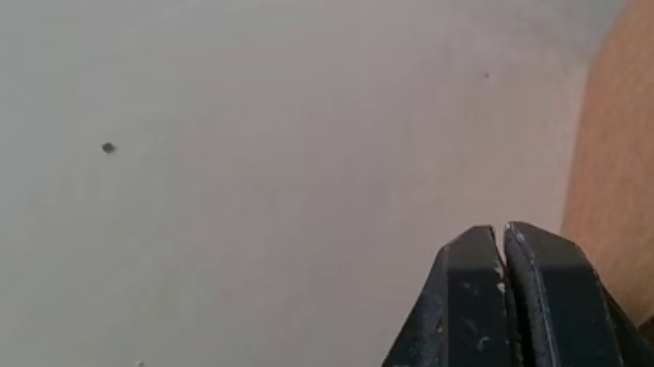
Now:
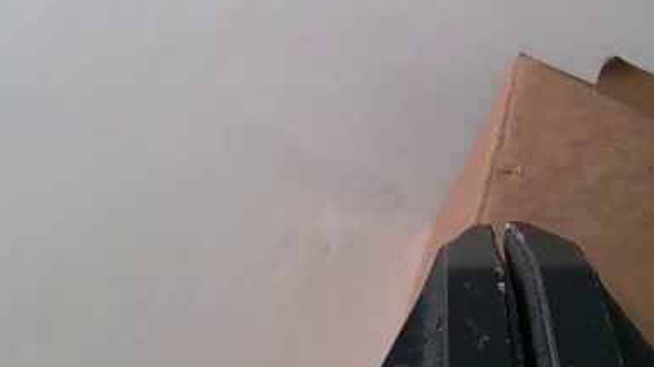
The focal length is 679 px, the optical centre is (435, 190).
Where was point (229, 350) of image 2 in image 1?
[404, 143]
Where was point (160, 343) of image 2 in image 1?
[332, 128]
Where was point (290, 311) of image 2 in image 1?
[461, 113]
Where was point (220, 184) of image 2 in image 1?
out of view
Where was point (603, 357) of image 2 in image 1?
on the gripper
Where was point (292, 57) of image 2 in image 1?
out of view
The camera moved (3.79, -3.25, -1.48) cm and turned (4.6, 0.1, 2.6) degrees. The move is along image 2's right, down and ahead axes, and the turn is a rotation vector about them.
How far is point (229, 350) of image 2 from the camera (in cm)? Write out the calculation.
In image 1: (404, 143)
Lens distortion: small
With the camera's turn undone = (404, 143) rotated by (-4.6, -0.1, -2.6) degrees = (402, 199)
Shift in x = 402 - 229 = 173 px
Pixels from centre = 402 - 435 = -33 px
Depth = (focal length * move right - pixels from centre * move ahead) / shift = (679 * 3.79 - (-33) * (-1.48)) / 173 = (2573.41 - 48.84) / 173 = 2524.57 / 173 = 14.6 cm
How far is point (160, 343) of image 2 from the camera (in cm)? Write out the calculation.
In image 1: (332, 128)
Lens distortion: small
With the camera's turn undone = (332, 128) rotated by (-4.6, -0.1, -2.6) degrees = (330, 187)
Shift in x = 330 - 160 = 170 px
Pixels from centre = 330 - 435 = -105 px
Depth = (focal length * move right - pixels from centre * move ahead) / shift = (679 * 3.79 - (-105) * (-1.48)) / 170 = (2573.41 - 155.4) / 170 = 2418.01 / 170 = 14.2 cm
